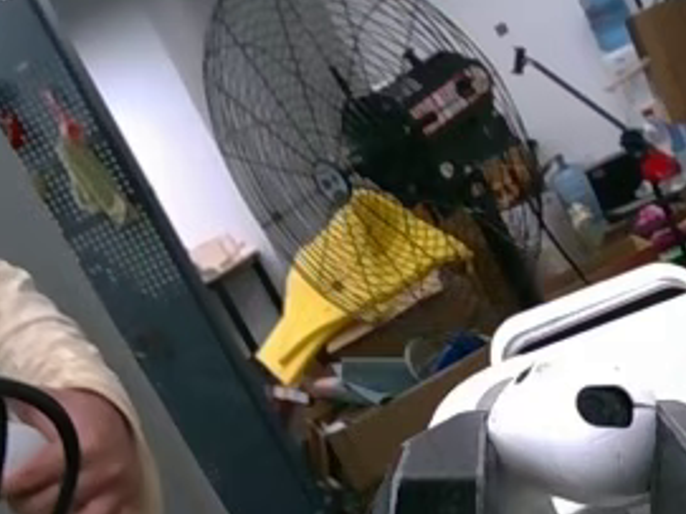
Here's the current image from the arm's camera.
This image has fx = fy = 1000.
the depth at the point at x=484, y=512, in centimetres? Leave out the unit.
7
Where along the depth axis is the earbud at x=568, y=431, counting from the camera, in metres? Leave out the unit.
0.09
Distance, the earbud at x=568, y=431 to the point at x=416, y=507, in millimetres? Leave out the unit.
24
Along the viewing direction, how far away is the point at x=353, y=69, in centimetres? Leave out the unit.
130
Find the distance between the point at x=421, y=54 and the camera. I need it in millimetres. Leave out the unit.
1257
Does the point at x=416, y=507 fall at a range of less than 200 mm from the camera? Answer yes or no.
yes
